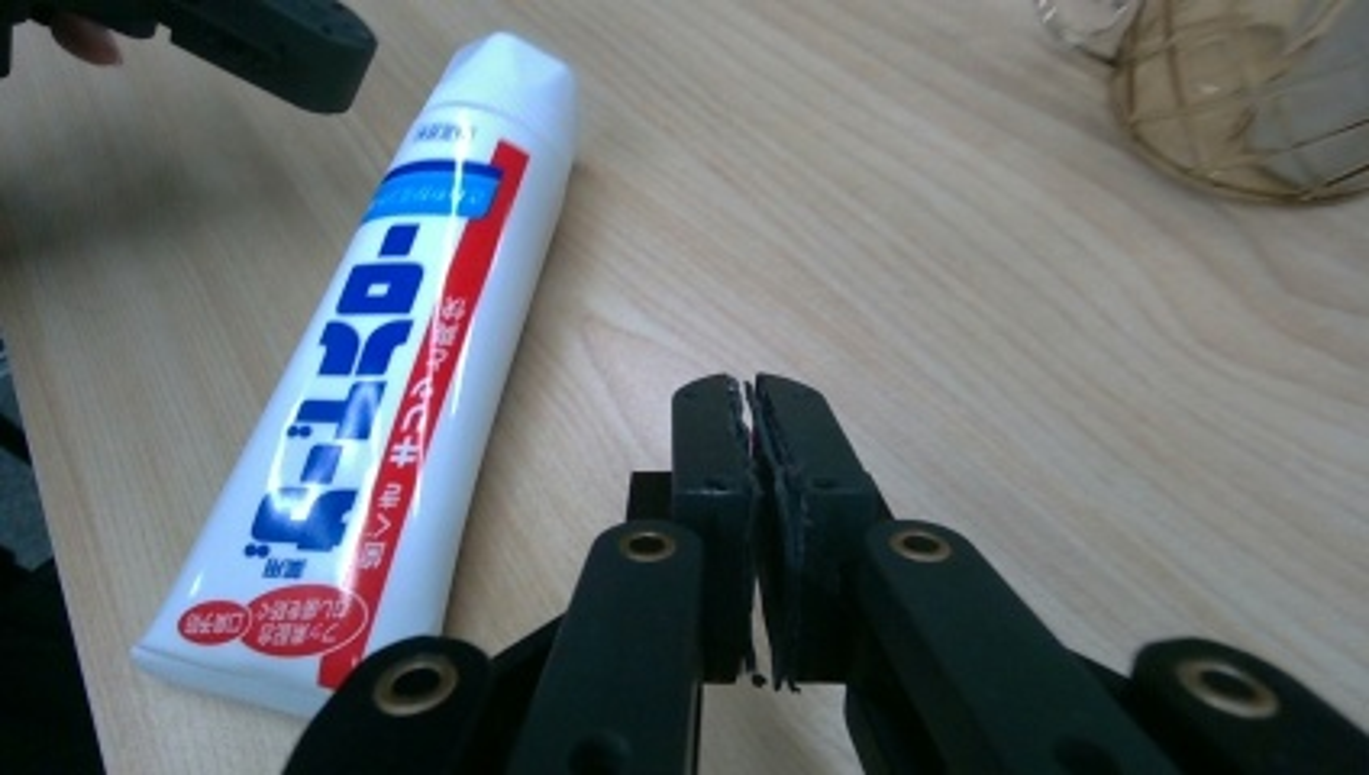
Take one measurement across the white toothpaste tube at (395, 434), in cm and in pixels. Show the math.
Actual span ~ 14.7 cm
Edge pixels: (254, 701), (573, 99)
Span in the image = sqrt((573 - 254)**2 + (701 - 99)**2) = 681 px
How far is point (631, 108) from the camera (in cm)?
21.0
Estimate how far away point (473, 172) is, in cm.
15.3
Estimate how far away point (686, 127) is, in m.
0.203
